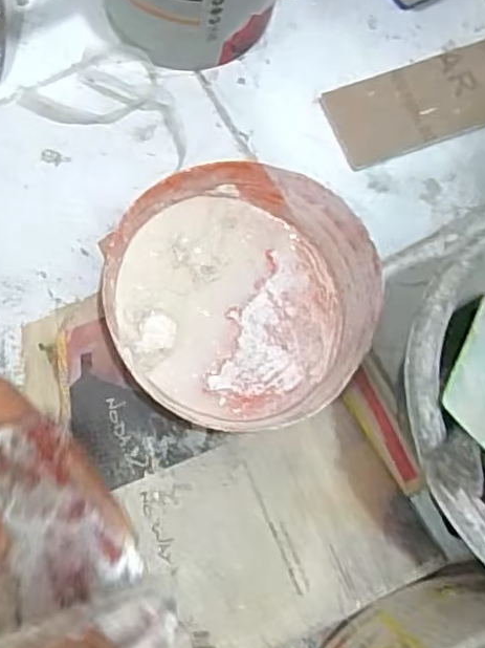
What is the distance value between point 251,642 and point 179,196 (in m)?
0.342

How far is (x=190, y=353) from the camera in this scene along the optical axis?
528 mm

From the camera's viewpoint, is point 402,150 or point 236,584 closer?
point 236,584

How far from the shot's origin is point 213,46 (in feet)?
1.799

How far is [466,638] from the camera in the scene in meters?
0.433

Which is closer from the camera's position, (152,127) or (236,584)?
(236,584)

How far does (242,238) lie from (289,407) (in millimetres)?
147

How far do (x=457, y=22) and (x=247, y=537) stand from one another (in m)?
0.524

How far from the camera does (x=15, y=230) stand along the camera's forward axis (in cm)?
53.7

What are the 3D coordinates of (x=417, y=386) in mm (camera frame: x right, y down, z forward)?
(102, 34, 413)

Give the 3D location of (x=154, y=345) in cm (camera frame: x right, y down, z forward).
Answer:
(-7.3, 1.5, 50.9)

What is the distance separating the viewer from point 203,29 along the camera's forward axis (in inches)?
20.62

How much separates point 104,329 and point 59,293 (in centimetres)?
5.4

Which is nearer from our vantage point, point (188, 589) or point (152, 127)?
point (188, 589)

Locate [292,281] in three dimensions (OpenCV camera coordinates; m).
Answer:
(0.041, -0.040, 0.559)

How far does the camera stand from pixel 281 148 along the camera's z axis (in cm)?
58.7

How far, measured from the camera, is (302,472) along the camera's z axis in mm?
528

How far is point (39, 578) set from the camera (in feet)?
0.924

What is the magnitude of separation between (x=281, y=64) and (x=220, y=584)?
46.2 centimetres

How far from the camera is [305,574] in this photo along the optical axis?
0.513 m
